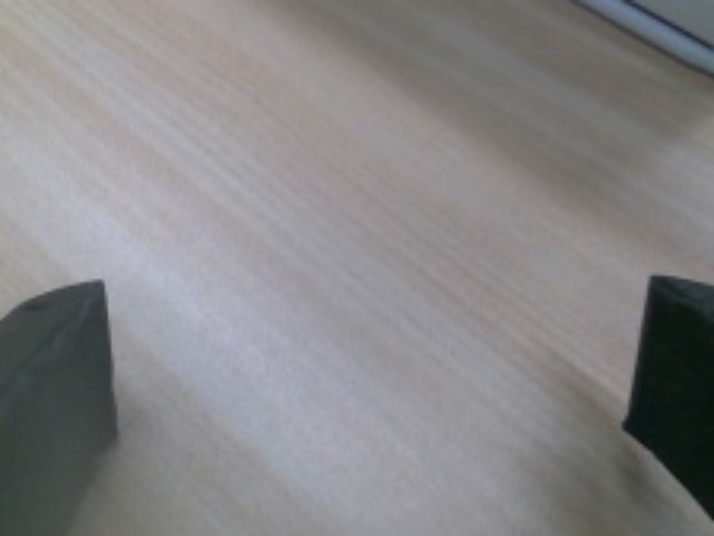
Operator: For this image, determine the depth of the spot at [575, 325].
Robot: ~12.0 centimeters
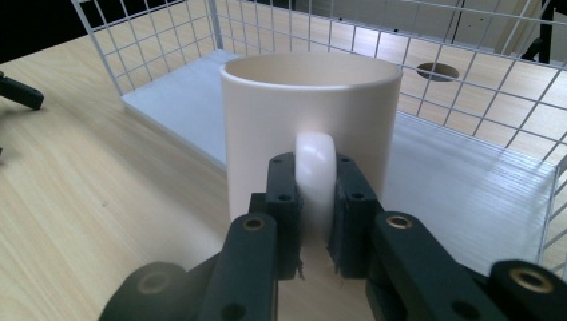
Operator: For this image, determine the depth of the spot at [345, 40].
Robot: ~45.8 centimeters
